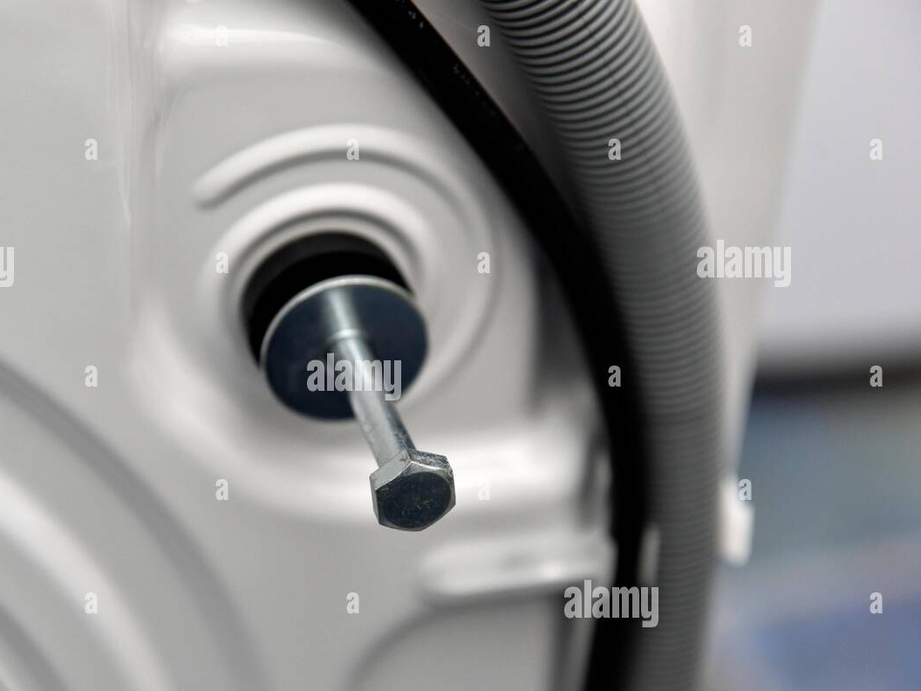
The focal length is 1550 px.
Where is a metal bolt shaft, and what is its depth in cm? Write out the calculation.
Pixel: (358, 346)
Endpoints: (315, 285), (428, 525)
Size in the image = √((428 − 315)² + (525 − 285)²) = 265 px
Physical size ≈ 5.0 cm
Depth = focal length × physical size ÷ size in the image = 1550 × 5.0 ÷ 265 = 29.2 cm
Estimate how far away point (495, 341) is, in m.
0.318
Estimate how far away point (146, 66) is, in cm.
28.7
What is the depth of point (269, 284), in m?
0.299
